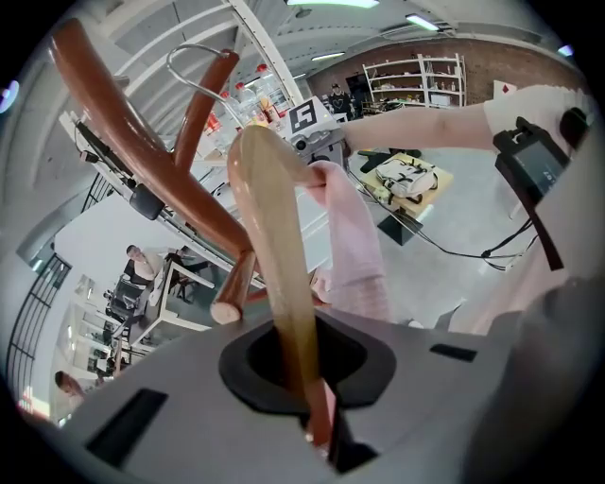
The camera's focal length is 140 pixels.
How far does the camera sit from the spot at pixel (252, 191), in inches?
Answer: about 2.9 inches
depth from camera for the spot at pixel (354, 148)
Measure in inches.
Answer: about 9.5 inches
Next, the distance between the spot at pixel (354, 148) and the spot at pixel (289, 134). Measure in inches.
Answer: about 5.1 inches
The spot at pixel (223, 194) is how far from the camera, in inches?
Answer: about 36.6 inches
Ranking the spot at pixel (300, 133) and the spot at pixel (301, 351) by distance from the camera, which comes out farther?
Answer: the spot at pixel (300, 133)
